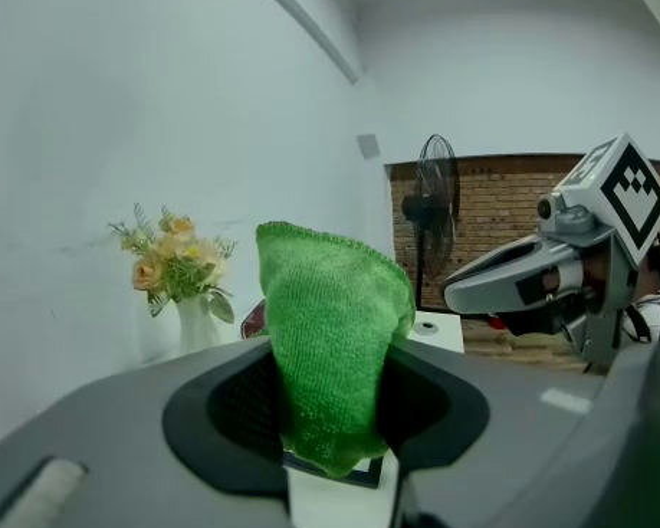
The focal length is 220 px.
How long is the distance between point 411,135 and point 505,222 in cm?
105.1

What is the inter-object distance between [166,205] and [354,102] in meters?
1.668

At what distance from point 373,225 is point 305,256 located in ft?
5.800

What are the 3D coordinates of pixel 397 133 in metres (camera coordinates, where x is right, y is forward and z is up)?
(0.563, 1.526, 1.049)

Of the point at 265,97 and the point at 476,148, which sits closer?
the point at 265,97

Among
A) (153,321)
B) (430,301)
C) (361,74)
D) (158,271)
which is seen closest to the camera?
(158,271)

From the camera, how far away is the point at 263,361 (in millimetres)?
77

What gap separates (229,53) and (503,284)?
34.15 inches

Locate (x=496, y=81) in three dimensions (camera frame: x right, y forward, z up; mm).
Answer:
(1313, 1069, 1340)

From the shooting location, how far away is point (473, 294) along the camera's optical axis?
148 mm

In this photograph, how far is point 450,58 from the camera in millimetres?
1141

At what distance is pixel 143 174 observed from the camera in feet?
1.136

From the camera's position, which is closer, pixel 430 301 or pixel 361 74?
pixel 361 74

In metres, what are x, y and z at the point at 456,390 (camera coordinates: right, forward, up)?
(0.035, 0.052, -0.036)

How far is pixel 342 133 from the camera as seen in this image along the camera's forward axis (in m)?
1.271

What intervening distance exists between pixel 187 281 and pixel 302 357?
0.233 meters

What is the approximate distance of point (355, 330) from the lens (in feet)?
0.240

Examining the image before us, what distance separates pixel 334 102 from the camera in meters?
1.133

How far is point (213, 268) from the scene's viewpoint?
27.2 centimetres

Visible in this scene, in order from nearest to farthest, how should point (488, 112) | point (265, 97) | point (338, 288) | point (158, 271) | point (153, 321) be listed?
1. point (338, 288)
2. point (158, 271)
3. point (153, 321)
4. point (265, 97)
5. point (488, 112)

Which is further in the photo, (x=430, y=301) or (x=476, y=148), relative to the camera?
(x=430, y=301)

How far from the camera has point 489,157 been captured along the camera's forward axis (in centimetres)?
139.8

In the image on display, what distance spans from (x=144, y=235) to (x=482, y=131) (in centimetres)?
198.7
